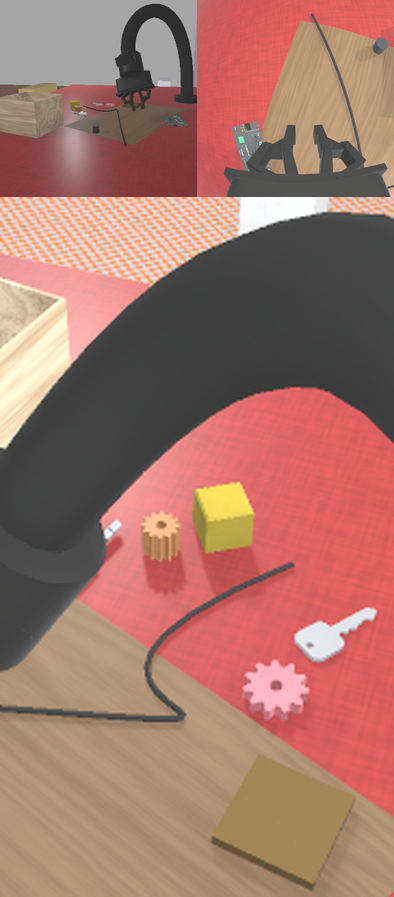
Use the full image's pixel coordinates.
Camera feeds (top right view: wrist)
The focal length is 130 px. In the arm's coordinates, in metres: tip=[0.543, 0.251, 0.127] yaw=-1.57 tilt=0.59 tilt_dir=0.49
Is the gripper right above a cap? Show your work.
Cap: pixel (380, 45)
Going straight down, the gripper lands at: (311, 123)
Gap right in the picture ~ 0.085 m
Gap up in the picture ~ 0.090 m
Picture right, in the arm's axes = (cos(yaw), sin(yaw)) = (cos(-1.57), sin(-1.57)) = (0.001, -1.000)
Picture up, in the arm's axes = (-sin(yaw), cos(yaw)) = (1.000, 0.001)
Move = gap right * picture right + gap up * picture up = 0.085 * (0.001, -1.000) + 0.090 * (1.000, 0.001) = (0.090, -0.085) m
Goal = tip + move = (0.543, 0.251) + (0.090, -0.085) = (0.633, 0.166) m
Distance to move = sqrt(0.090**2 + (-0.085)**2) = 0.124 m
Lined up (within 0.02 m)? 0.124 >= 0.02, so no
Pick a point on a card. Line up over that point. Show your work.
Card: pixel (247, 141)
Going straight down, the gripper lands at: (311, 123)
Gap right in the picture ~ -0.095 m
Gap up in the picture ~ -0.037 m
Picture right, in the arm's axes = (cos(yaw), sin(yaw)) = (cos(-1.57), sin(-1.57)) = (0.001, -1.000)
Picture up, in the arm's axes = (-sin(yaw), cos(yaw)) = (1.000, 0.001)
Move = gap right * picture right + gap up * picture up = -0.095 * (0.001, -1.000) + (-0.037) * (1.000, 0.001) = (-0.037, 0.095) m
Goal = tip + move = (0.543, 0.251) + (-0.037, 0.095) = (0.506, 0.346) m
Distance to move = sqrt((-0.037)**2 + 0.095**2) = 0.102 m
Already lined up (within 0.02 m)? 0.102 >= 0.02, so no
